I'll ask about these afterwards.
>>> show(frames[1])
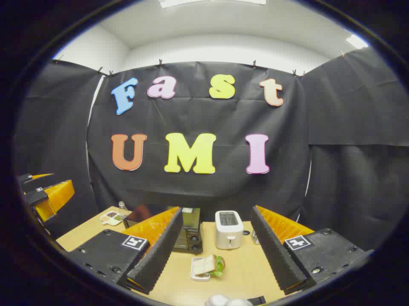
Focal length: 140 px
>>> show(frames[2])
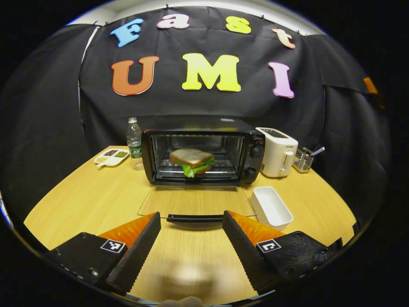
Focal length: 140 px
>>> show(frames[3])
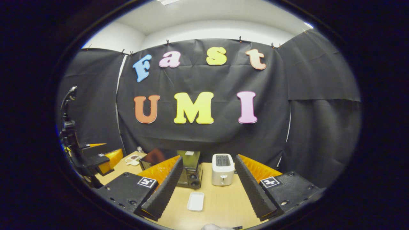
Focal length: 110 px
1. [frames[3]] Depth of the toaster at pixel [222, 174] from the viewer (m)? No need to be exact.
Around 0.47 m
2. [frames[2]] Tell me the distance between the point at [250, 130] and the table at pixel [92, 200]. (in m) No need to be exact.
Around 0.52 m
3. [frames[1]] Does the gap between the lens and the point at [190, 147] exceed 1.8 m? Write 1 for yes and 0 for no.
0
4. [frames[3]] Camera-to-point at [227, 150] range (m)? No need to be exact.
Around 0.83 m
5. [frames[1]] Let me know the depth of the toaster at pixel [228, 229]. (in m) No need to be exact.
Around 0.50 m
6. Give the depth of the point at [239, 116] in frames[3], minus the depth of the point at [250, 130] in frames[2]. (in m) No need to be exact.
0.46 m
